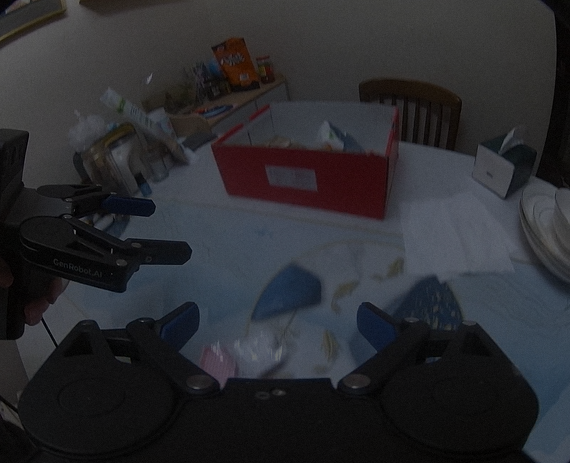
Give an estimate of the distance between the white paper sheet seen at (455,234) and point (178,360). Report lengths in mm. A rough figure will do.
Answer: About 377 mm.
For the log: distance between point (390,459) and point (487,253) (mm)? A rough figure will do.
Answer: About 364 mm.
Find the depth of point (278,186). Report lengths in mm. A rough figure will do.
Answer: About 408 mm.
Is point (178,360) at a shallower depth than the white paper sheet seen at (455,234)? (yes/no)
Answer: Yes.
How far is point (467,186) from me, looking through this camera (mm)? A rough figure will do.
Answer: About 386 mm.
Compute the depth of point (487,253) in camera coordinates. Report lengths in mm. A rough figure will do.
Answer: About 282 mm.
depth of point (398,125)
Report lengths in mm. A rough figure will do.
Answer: About 413 mm.
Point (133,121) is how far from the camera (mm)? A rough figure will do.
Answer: About 486 mm.
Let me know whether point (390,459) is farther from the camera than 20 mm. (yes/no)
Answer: Yes.
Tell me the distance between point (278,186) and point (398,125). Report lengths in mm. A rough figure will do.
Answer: About 251 mm.
